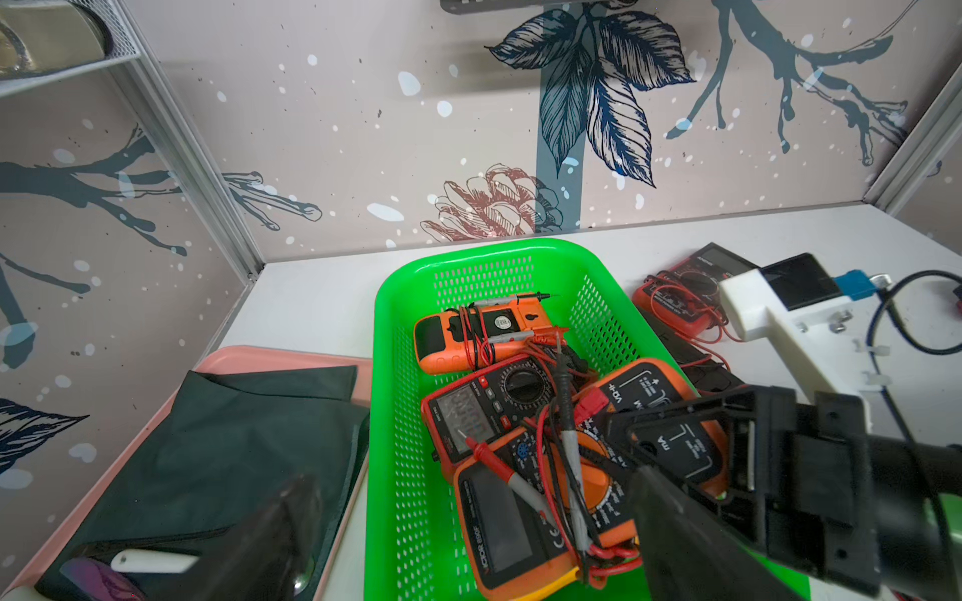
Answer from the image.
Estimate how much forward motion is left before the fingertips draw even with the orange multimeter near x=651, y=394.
9.5 cm in the pointing direction.
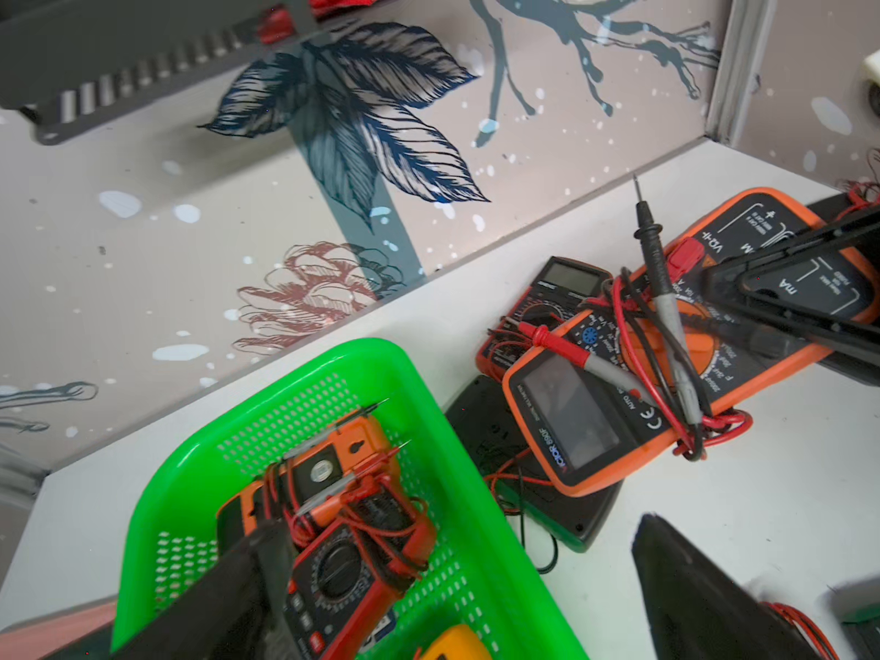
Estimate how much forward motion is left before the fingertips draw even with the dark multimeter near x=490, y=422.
22.0 cm in the pointing direction.
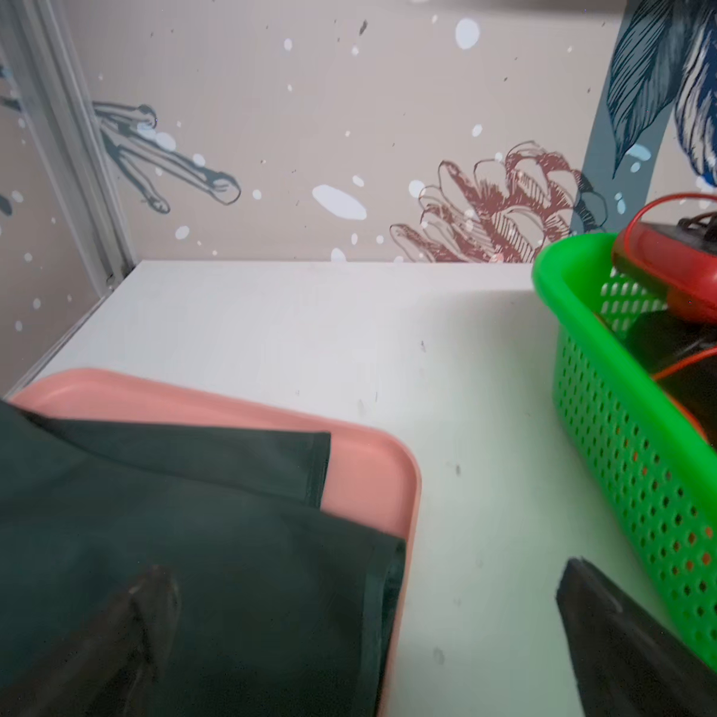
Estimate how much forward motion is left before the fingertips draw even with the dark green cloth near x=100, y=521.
7.3 cm in the pointing direction.
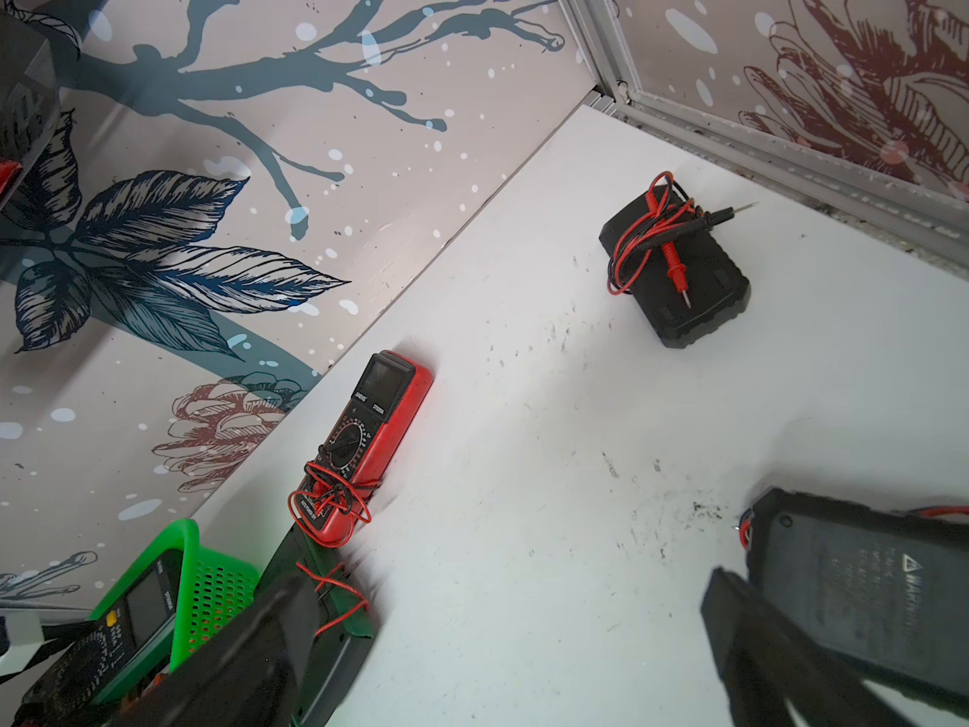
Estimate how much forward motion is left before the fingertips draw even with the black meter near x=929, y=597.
4.2 cm in the pointing direction.
